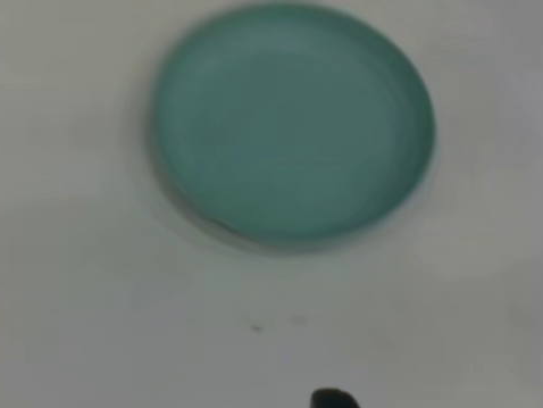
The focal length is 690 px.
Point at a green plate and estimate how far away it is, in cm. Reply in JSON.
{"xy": [294, 123], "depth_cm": 49.3}
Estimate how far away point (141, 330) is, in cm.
42.9
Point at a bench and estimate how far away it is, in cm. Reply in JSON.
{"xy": [11, 375], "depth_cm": 41.1}
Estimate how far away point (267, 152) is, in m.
0.48
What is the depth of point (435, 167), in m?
0.50
